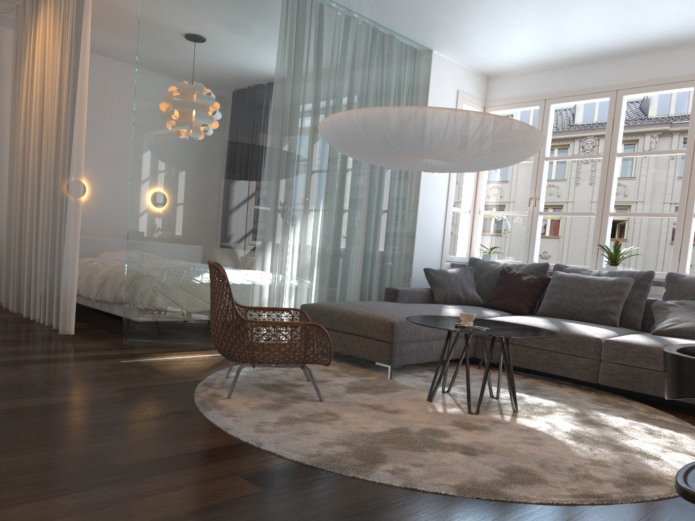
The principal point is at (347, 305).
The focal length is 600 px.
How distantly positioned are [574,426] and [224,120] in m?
3.00

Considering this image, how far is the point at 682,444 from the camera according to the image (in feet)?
9.87

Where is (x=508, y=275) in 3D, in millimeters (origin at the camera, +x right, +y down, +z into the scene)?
(1418, -264, 5303)

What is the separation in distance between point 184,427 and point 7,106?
202 inches

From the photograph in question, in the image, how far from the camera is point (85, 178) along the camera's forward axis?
6.77 metres

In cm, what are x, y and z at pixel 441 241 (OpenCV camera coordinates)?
(96, -65, 611)

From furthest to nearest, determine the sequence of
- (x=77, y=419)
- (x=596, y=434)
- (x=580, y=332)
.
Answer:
(x=580, y=332)
(x=596, y=434)
(x=77, y=419)

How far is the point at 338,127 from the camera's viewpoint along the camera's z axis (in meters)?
3.60

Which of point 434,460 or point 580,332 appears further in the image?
point 580,332

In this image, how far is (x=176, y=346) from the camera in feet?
13.6

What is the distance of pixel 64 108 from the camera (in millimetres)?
4484

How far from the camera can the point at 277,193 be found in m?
4.58

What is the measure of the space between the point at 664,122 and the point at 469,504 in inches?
2485

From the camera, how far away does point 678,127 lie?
54516 mm

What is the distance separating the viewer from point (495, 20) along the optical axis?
15.9 ft

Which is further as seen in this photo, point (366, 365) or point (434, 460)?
point (366, 365)

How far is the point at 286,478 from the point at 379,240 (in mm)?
3552

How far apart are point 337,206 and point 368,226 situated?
0.42 metres

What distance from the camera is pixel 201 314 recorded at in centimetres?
425

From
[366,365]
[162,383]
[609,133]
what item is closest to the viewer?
[162,383]

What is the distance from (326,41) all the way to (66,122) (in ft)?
6.80

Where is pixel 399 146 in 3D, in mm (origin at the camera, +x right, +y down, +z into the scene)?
(307, -940, 3551)

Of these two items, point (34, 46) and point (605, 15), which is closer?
point (605, 15)
